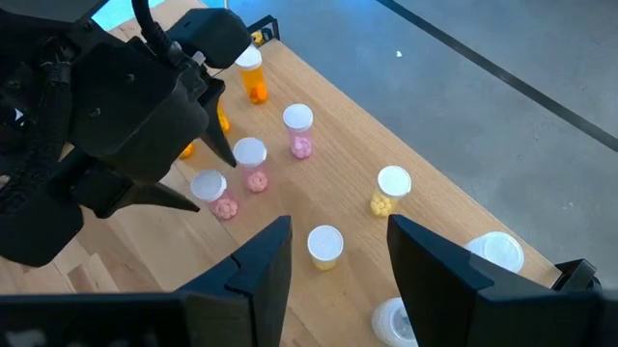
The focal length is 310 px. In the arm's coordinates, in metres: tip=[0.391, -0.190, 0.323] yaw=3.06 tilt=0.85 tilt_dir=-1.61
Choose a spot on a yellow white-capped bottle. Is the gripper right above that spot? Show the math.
Yellow white-capped bottle: at (324, 245)
Spot straight below the gripper: (338, 295)
Error right in the image: about -0.009 m
Error up in the image: about 0.026 m
Image right, in the arm's axes = (cos(yaw), sin(yaw)) = (cos(3.06), sin(3.06)) = (-0.997, 0.082)
Image up, in the arm's axes = (-sin(yaw), cos(yaw)) = (-0.082, -0.997)
Move = error right * image right + error up * image up = -0.009 * (-0.997, 0.082) + 0.026 * (-0.082, -0.997) = (0.007, -0.027) m
Target = tip + move = (0.391, -0.190) + (0.007, -0.027) = (0.398, -0.217) m
Length of the move = sqrt(0.007^2 + (-0.027)^2) = 0.028 m
Lined up (within 0.02 m)? 0.028 >= 0.02, so no
